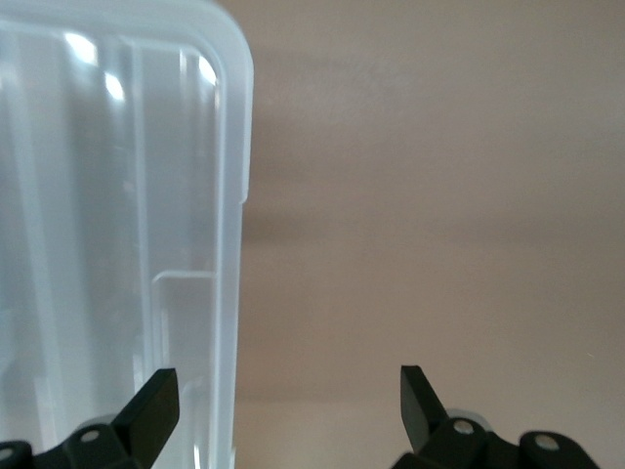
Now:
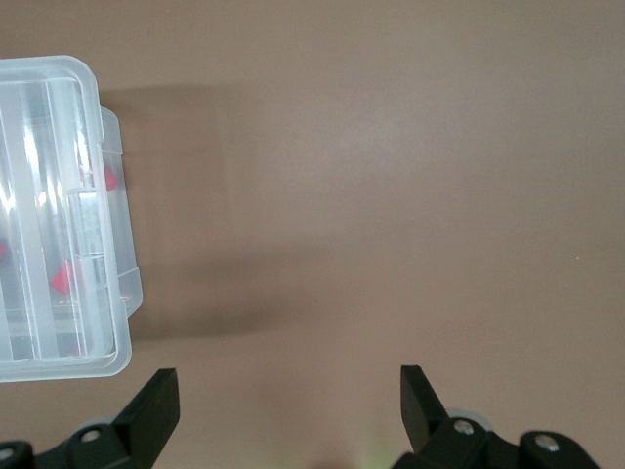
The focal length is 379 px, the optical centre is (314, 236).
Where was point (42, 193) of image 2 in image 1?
out of view
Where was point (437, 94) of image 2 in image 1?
[499, 135]
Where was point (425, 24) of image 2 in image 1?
[512, 25]
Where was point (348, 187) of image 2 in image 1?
[347, 241]
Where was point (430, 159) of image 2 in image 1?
[463, 222]
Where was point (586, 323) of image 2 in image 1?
[575, 421]
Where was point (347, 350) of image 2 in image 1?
[304, 431]
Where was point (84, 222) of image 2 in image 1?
out of view
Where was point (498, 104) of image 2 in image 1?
[569, 164]
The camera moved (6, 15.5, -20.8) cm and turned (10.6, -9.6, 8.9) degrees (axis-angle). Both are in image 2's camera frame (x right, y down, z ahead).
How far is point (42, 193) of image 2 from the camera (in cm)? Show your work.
Same point in image 1: out of view, so can't triangulate
Depth: about 46.5 cm
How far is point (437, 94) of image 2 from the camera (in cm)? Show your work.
Same point in image 1: (499, 135)
Lens distortion: small
Corrected for the turn = (499, 135) rotated by (-10.6, 9.6, -8.9) degrees = (561, 167)
Shift in x = 561 - 437 = 124 px
Pixels from centre = 561 - 314 = 247 px
Depth = (focal length * move right - pixels from centre * move ahead) / shift = (379 * 6 - 247 * (-20.8)) / 124 = (2274 - (-5137.6)) / 124 = 7411.6 / 124 = 59.8 cm
